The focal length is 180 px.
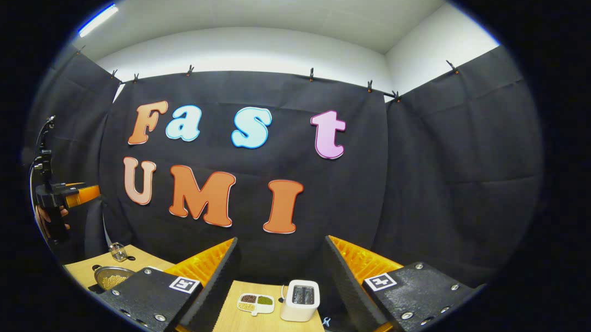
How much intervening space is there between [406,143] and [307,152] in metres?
0.50

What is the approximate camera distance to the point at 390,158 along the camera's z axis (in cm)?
83.7

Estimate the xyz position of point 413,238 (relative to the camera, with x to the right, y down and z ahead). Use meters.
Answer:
(0.540, 0.345, 0.613)

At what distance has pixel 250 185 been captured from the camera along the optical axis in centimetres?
73.2

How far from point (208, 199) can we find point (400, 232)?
0.91 meters

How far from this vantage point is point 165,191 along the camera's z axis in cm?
71.8

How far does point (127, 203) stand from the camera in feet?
2.21

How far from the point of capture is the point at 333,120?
777mm

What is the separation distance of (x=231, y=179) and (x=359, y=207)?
600mm

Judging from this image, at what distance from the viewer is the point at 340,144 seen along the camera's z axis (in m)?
0.80

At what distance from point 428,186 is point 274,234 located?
2.362ft

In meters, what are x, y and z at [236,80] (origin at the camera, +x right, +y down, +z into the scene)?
(-0.291, -0.507, 0.803)

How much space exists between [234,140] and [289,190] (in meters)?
0.34

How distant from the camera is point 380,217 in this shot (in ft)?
2.67

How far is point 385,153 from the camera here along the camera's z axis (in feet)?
2.71

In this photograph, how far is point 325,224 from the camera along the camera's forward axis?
75.9cm

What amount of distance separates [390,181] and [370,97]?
500mm

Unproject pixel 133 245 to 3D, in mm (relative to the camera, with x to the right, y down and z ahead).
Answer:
(-992, 551, 656)
